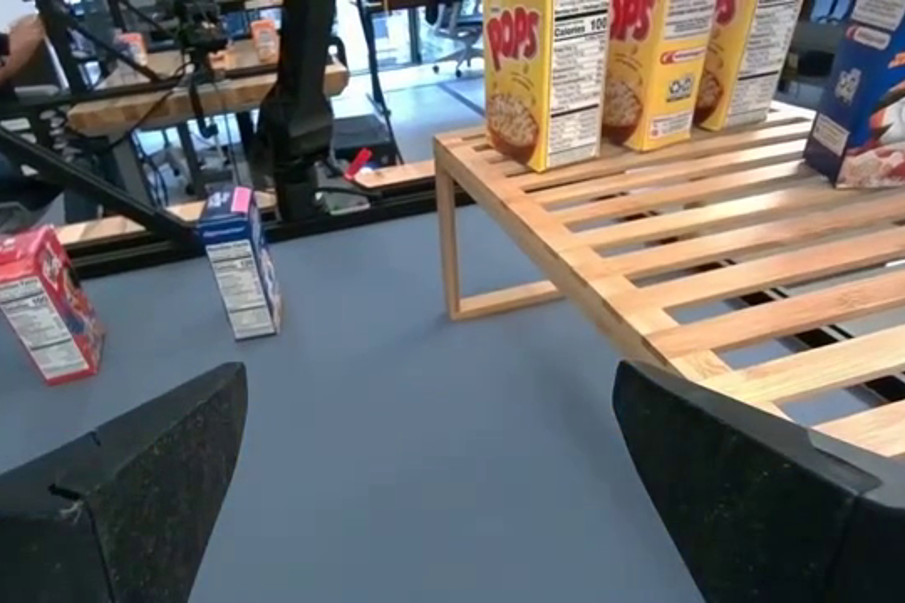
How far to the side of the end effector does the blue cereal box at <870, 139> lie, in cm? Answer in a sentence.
With respect to the gripper tips, the lateral displacement of the blue cereal box at <870, 139> is 22.1 cm to the right.
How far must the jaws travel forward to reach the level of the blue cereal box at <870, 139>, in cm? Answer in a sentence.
Counting only the direction the gripper points, the blue cereal box at <870, 139> is ahead of the jaw tips by 17.7 cm.
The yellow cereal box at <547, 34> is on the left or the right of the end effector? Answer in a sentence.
In this image, the yellow cereal box at <547, 34> sits on the gripper's right.
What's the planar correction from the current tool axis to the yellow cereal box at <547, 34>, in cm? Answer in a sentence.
The alignment correction needed for the yellow cereal box at <547, 34> in gripper coordinates is 7.1 cm to the right and 8.6 cm up.
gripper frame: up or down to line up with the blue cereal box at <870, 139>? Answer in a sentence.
To aim directly at the blue cereal box at <870, 139>, the end effector must shift, in its own frame, up.
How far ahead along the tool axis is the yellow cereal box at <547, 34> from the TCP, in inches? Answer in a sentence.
Counting only the direction the gripper points, the yellow cereal box at <547, 34> is ahead of the jaw tips by 8.8 in.
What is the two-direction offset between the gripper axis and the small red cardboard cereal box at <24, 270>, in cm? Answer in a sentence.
The sideways and vertical offset from the gripper's axis to the small red cardboard cereal box at <24, 270> is 30.1 cm to the left and 7.4 cm down.
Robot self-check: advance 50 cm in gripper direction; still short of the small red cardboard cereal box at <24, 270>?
No
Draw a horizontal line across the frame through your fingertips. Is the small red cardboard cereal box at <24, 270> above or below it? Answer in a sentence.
In the frame, the small red cardboard cereal box at <24, 270> is above the fingertips.
